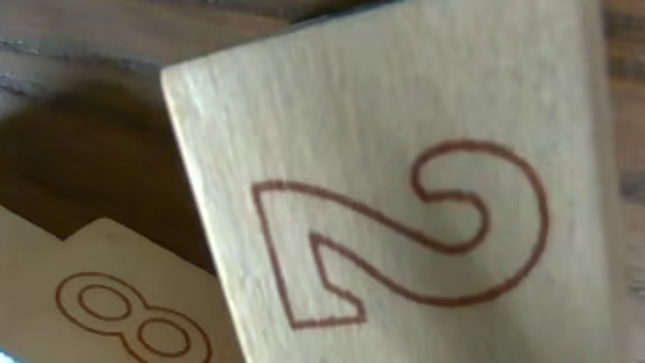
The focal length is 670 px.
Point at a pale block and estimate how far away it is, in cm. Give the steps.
Pixel: (398, 143)
Opposite edges: (216, 264), (614, 166)
Span in pixels = √((614 - 216)² + (264 - 166)²) = 410 px
Real span ≈ 3.3 cm
Distance = focal length · real span / span in pixels = 670 · 3.3 / 410 = 5.4 cm
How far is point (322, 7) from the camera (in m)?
0.073
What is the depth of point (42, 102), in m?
0.089
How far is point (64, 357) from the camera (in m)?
0.071
